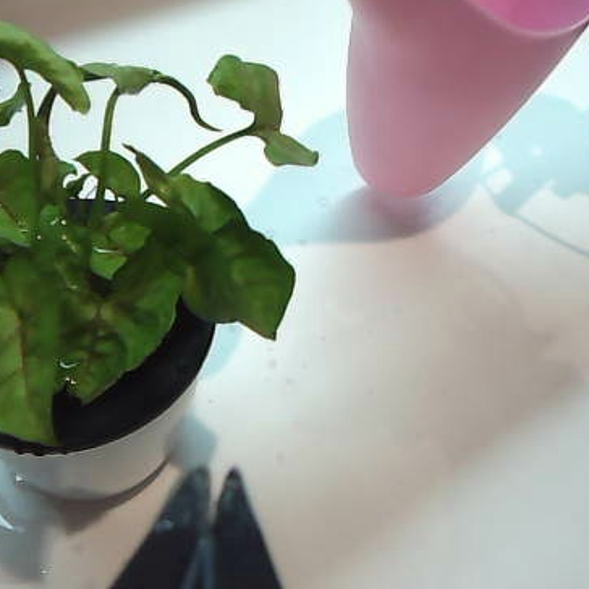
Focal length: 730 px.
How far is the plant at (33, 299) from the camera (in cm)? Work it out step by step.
True size ≈ 12.7 cm
Edge pixels: (13, 435), (69, 61)
Size in pixels = sqrt((69 - 13)^2 + (435 - 61)^2) = 378 px
Depth = focal length * true size / size in pixels = 730 * 12.7 / 378 = 24.5 cm
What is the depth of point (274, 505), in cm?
41.7
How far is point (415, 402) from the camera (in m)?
0.466
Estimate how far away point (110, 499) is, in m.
0.411
